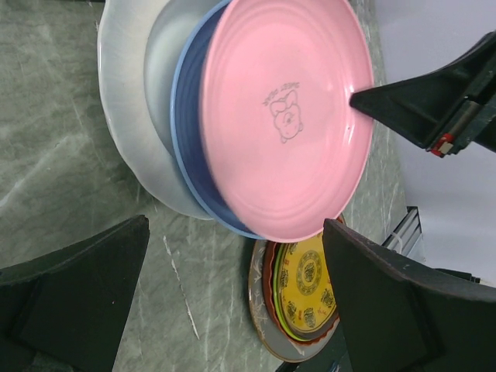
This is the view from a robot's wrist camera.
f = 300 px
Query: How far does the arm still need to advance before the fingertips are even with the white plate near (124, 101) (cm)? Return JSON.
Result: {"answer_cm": 7.1}
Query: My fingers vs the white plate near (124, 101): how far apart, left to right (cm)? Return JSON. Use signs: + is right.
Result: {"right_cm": -6.8}
